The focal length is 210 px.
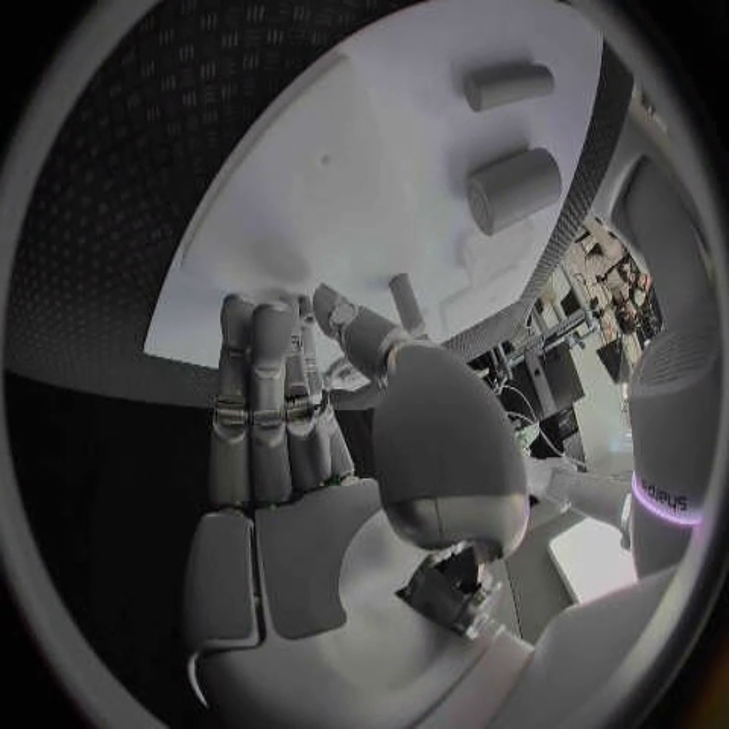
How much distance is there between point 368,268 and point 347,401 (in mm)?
428

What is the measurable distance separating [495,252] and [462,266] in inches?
1.59

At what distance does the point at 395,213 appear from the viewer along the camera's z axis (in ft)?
0.367

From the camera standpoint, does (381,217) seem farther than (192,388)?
No

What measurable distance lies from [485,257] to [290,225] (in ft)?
0.615

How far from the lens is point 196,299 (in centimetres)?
11.5

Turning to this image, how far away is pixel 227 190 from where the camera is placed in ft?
0.212

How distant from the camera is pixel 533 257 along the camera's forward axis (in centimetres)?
20.4

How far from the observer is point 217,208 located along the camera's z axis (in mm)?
68

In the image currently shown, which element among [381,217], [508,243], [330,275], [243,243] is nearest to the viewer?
[243,243]

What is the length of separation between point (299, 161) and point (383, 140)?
39 millimetres

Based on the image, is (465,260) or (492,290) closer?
(465,260)

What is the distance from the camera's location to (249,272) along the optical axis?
10.6cm

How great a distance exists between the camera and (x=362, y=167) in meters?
0.081

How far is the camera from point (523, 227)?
0.487 ft

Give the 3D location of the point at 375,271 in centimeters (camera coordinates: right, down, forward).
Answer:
(1.3, -5.7, 15.1)

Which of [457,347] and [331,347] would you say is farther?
[457,347]

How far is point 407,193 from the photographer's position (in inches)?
4.16

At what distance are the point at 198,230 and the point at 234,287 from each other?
4.1 centimetres

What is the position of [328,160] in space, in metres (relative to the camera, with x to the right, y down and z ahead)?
(-0.013, -0.072, 0.072)

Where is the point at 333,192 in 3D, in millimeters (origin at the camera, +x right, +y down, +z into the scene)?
(-13, -68, 87)

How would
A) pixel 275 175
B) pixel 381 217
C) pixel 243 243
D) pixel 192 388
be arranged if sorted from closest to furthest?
pixel 275 175, pixel 243 243, pixel 381 217, pixel 192 388

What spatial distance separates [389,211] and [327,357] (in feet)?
0.566
